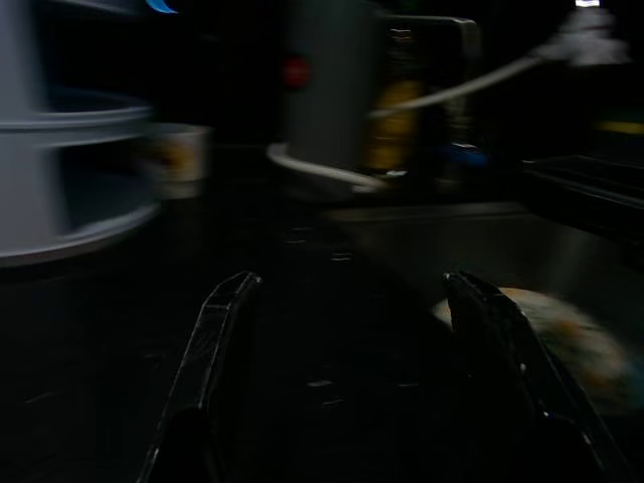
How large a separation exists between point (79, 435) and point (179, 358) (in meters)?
0.166

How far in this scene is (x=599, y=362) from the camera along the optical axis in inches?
15.17

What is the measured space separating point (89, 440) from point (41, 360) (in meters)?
0.073

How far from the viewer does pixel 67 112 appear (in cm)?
31.5

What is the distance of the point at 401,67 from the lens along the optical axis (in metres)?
0.582

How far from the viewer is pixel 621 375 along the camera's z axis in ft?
1.226

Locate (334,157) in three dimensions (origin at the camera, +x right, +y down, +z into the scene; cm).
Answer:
(0.9, -10.3, 52.6)

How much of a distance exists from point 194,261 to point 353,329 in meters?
0.161

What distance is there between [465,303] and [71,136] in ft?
1.098

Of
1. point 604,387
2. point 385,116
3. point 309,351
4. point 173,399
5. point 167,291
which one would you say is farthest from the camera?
point 385,116

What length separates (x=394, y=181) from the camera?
0.646m

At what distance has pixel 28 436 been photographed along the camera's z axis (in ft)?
0.621

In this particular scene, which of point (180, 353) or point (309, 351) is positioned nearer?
point (180, 353)

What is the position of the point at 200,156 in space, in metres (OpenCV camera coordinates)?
(-0.154, -0.099, 0.499)

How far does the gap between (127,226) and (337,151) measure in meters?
0.264

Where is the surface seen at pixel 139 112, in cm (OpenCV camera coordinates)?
(-17.4, -11.6, 37.7)

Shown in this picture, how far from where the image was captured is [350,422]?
8.43 inches

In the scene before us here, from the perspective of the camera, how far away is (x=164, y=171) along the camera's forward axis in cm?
47.9

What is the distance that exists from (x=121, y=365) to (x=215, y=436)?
0.659 feet

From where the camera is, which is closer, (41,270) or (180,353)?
(180,353)

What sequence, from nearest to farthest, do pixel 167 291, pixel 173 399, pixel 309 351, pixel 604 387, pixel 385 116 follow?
pixel 173 399
pixel 309 351
pixel 167 291
pixel 604 387
pixel 385 116

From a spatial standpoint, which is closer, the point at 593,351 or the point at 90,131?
the point at 90,131

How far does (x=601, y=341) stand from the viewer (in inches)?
15.56
